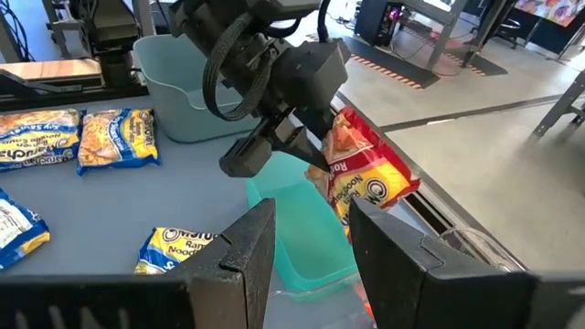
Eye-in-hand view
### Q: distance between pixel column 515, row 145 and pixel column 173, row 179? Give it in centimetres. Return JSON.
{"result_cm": 263.0}

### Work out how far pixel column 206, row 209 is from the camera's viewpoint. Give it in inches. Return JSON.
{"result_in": 15.7}

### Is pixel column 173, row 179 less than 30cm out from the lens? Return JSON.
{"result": false}

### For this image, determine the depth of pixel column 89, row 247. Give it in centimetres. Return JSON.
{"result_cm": 33.7}

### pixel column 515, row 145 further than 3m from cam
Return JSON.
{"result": false}

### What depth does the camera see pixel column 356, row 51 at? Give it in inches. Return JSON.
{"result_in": 126.6}

